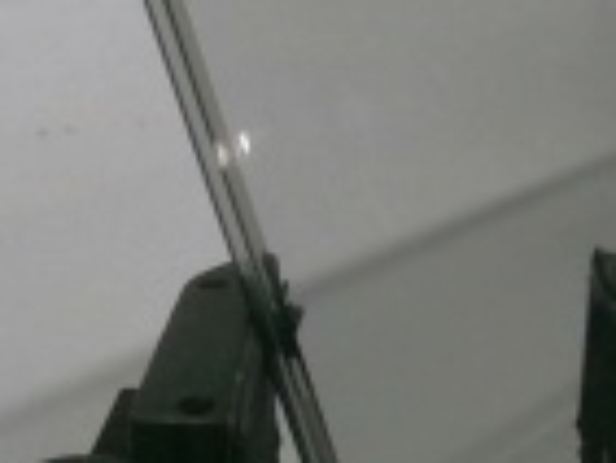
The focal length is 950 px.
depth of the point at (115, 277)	7.0 in
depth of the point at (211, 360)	3.3 in
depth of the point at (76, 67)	8.5 in
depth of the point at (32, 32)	8.7 in
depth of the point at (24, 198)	7.3 in
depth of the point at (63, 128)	7.9 in
